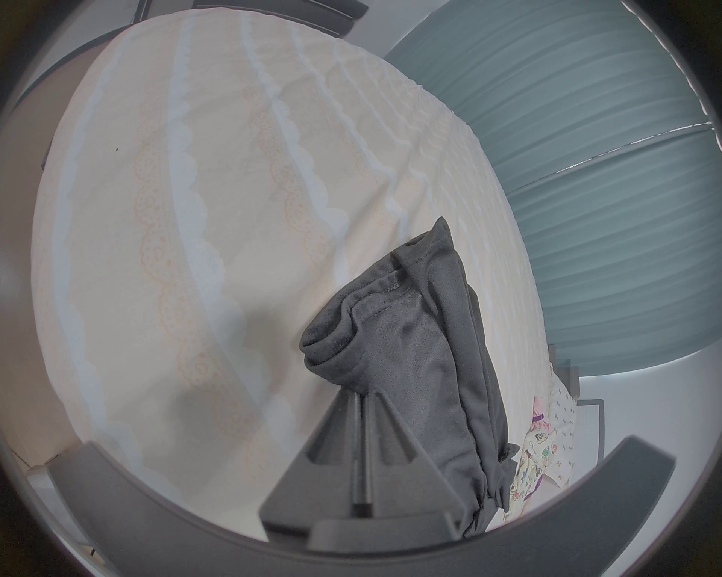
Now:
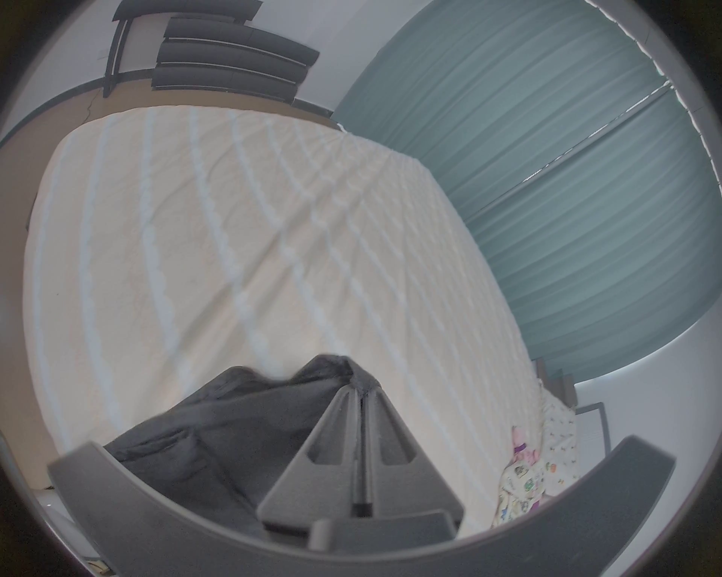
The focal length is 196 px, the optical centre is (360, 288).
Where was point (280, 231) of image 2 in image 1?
[405, 154]
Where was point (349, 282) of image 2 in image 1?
[457, 220]
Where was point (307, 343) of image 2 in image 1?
hidden
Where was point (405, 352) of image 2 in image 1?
[491, 298]
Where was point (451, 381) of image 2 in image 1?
[511, 335]
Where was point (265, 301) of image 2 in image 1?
[410, 215]
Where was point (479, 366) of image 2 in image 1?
[523, 331]
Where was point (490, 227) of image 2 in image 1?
[528, 207]
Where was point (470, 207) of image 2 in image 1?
[510, 183]
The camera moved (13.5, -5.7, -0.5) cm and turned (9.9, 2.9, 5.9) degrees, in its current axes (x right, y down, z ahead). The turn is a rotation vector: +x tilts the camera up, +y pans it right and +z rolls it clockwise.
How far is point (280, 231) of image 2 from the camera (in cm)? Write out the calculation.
Match in image 1: (405, 154)
Lens distortion: too large to triangulate
Depth ≈ 24.4 cm
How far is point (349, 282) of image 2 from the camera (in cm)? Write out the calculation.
Match in image 1: (457, 220)
Lens distortion: too large to triangulate
Depth ≈ 28.5 cm
